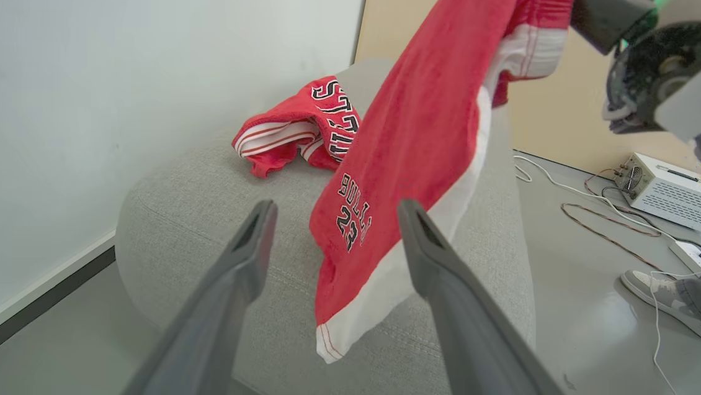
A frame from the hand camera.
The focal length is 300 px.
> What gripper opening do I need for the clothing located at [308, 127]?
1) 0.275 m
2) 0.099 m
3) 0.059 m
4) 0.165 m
2) 0.099 m
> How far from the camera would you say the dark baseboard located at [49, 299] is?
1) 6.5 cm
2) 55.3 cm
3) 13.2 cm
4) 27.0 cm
2) 55.3 cm
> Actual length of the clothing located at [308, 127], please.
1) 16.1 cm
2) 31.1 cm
1) 16.1 cm
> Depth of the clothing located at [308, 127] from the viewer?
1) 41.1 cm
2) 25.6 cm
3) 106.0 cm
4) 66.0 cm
1) 41.1 cm
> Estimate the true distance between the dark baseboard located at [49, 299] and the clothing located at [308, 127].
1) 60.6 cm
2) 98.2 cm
1) 60.6 cm
